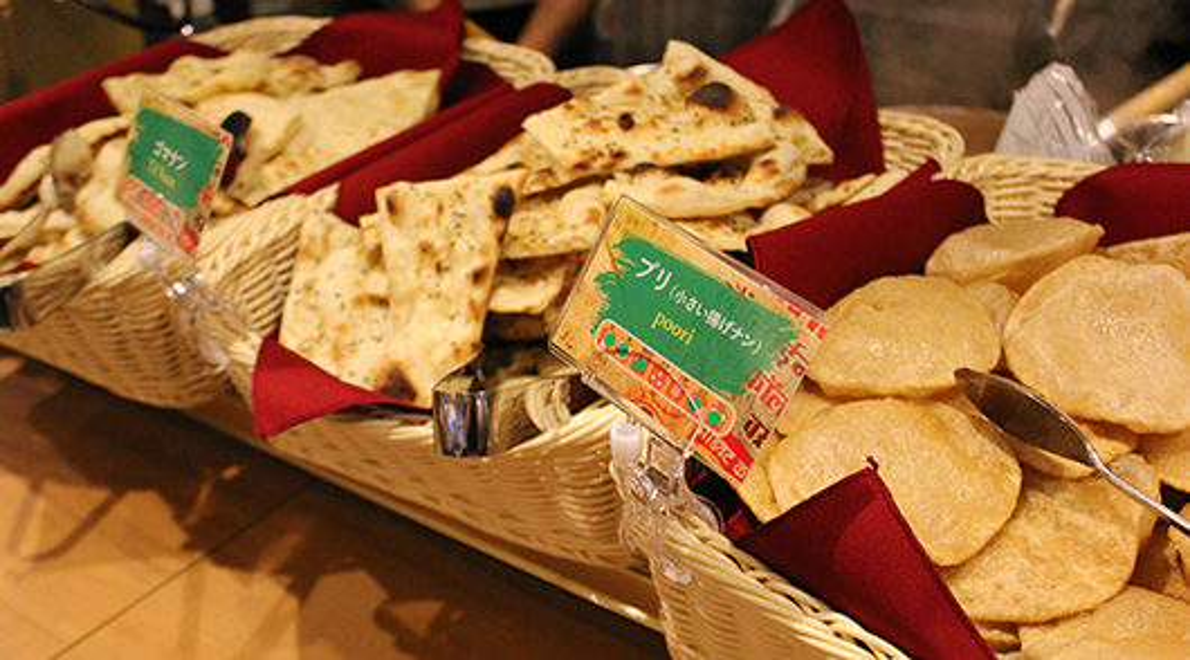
Q: Guess how far the wicker basket at pixel (407, 456) is from the lens. Give it in inches. Format: JSON
A: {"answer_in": 20.6}
Q: length the printed sign holder at pixel (681, 364) please
Give it in inches. Format: JSON
A: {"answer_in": 5.0}
Q: Where along the depth axis is the printed sign holder at pixel (681, 364), counting from the camera? Give it in inches. Format: JSON
A: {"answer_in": 15.5}
